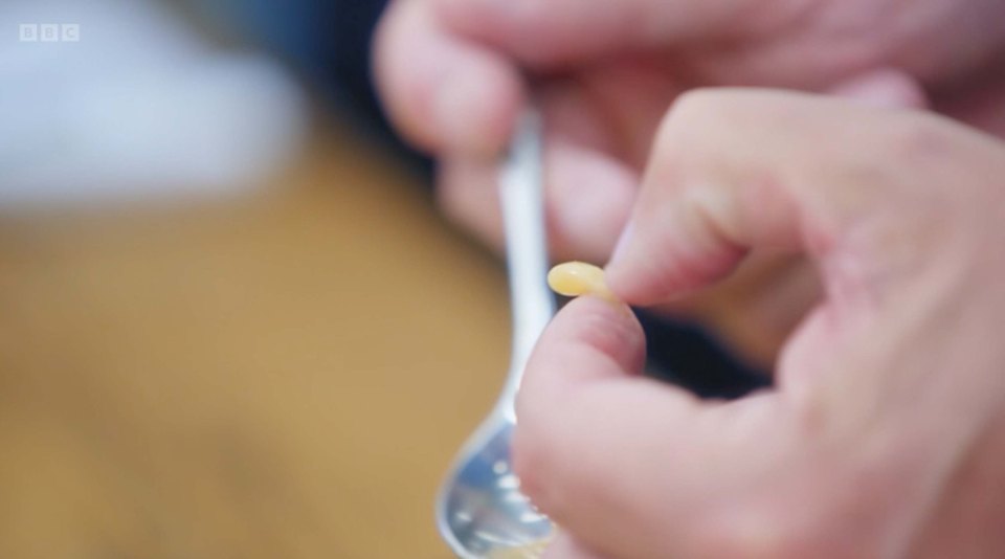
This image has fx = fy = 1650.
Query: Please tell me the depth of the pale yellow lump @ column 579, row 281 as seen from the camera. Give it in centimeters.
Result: About 25.8 centimeters.
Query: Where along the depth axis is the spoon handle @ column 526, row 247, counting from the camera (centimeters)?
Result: About 33.5 centimeters.
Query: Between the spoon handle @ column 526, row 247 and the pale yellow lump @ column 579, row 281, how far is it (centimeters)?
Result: About 7.7 centimeters.
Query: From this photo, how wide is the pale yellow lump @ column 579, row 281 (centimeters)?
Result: About 0.6 centimeters.
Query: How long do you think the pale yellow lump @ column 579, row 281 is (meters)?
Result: About 0.011 meters.
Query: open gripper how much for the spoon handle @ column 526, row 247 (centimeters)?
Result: About 0.8 centimeters.
